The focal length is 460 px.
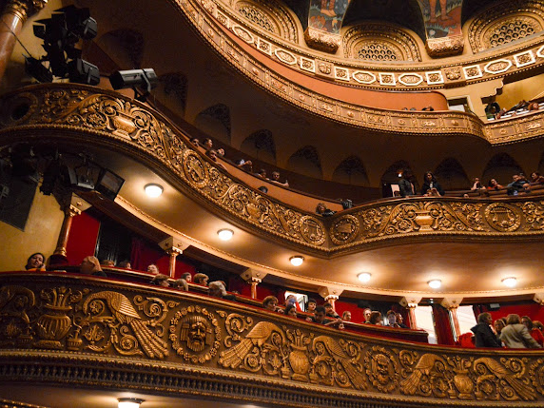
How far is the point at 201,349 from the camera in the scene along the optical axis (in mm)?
4812

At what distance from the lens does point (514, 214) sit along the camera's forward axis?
949 cm

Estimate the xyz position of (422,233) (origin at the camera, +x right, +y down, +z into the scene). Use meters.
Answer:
(2.96, 0.58, 9.15)

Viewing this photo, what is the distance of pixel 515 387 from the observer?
6590 mm

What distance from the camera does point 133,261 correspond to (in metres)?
8.31

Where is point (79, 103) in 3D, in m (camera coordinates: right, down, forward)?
(-2.68, -1.40, 6.43)

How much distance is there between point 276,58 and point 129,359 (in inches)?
438

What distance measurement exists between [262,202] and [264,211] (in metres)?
0.20

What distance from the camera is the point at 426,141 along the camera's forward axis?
12.8m

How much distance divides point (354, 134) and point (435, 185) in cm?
287

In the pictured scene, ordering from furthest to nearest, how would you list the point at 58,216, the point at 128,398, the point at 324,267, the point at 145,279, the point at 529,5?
the point at 529,5
the point at 324,267
the point at 58,216
the point at 145,279
the point at 128,398

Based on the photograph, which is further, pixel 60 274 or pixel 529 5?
pixel 529 5

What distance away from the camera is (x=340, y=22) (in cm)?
1645

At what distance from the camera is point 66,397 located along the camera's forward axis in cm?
446

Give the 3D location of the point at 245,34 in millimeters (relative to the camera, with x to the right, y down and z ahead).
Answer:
(-776, -5019, 13742)

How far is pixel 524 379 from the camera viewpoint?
6.64 metres

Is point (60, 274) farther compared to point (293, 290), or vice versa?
point (293, 290)

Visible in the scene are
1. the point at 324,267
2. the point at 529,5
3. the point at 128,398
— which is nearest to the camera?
the point at 128,398

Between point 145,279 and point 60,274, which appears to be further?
point 145,279

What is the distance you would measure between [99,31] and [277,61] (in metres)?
5.52

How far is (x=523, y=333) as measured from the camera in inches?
268

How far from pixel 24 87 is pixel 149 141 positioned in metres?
1.79

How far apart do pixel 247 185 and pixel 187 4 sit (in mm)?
3736
